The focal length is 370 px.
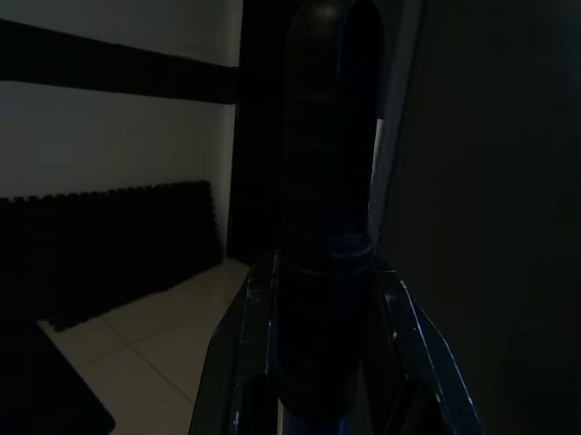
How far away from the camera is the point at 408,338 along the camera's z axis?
0.069m

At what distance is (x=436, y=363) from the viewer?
0.065 metres

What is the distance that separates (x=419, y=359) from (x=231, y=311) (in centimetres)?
3.8

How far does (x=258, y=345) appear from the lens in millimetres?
68

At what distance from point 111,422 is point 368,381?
1.253 meters

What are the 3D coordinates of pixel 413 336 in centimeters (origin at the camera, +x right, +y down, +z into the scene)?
(2.3, 2.3, 6.9)

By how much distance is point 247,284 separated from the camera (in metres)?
0.085

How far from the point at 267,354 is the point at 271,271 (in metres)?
0.025

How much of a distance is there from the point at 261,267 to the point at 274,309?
0.015 metres

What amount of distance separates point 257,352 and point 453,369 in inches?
1.40

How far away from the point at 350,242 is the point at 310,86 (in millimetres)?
32

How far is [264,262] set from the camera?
92 mm

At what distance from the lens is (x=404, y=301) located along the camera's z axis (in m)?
0.076

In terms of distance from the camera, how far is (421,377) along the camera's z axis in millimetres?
63

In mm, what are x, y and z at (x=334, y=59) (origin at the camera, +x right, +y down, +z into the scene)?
(8, -29, 67)

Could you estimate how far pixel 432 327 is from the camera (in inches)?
2.81

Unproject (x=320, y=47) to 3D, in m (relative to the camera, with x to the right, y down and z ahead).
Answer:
(0.005, -0.031, 0.067)

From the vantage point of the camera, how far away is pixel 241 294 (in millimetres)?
81
